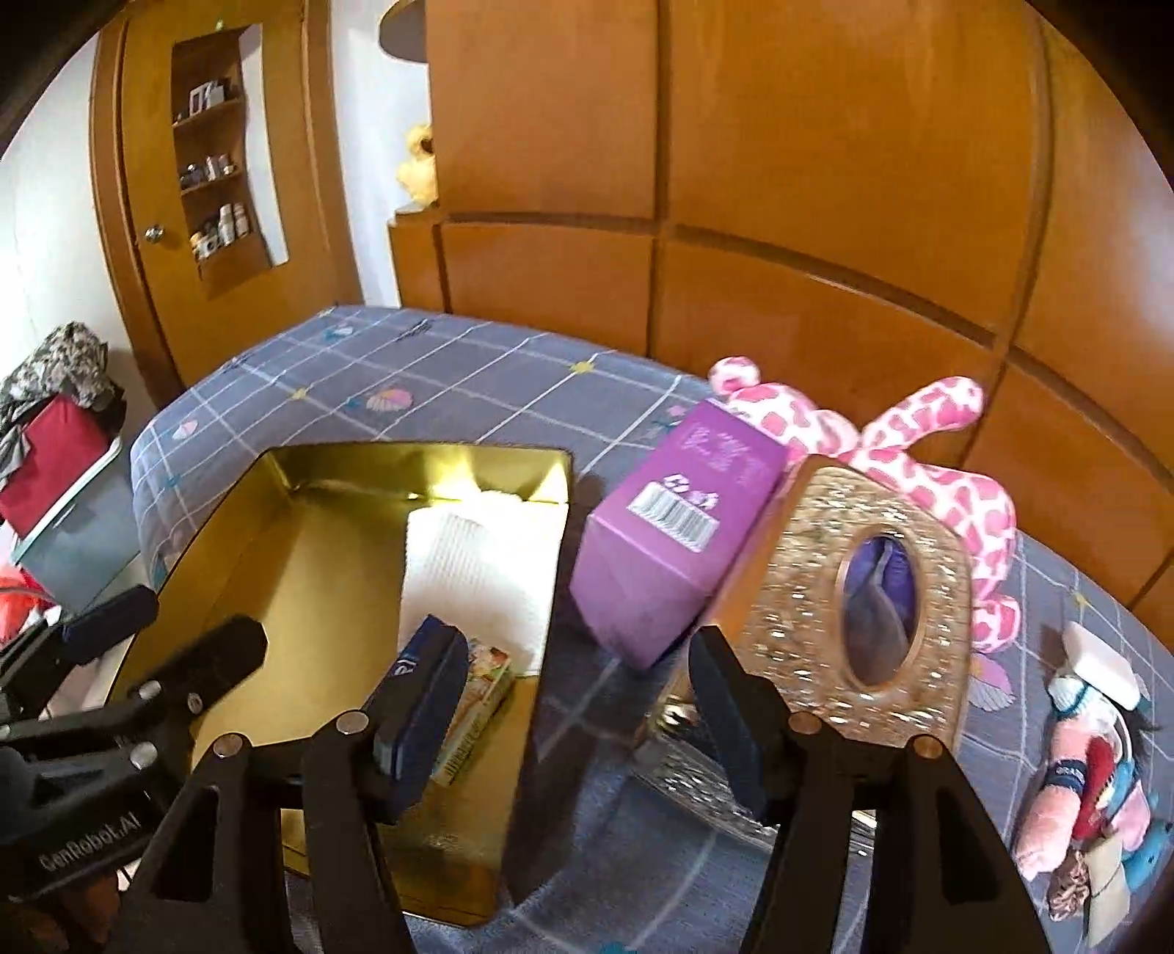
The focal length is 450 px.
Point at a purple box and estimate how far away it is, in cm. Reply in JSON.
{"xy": [676, 544], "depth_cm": 17.8}
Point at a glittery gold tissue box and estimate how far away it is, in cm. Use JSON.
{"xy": [866, 588], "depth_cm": 15.3}
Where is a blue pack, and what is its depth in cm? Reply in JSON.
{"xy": [478, 690], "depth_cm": 20.1}
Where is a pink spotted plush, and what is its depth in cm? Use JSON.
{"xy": [961, 499], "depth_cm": 18.6}
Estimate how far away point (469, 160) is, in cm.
48.2
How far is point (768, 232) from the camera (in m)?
0.352
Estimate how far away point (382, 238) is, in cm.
141.8
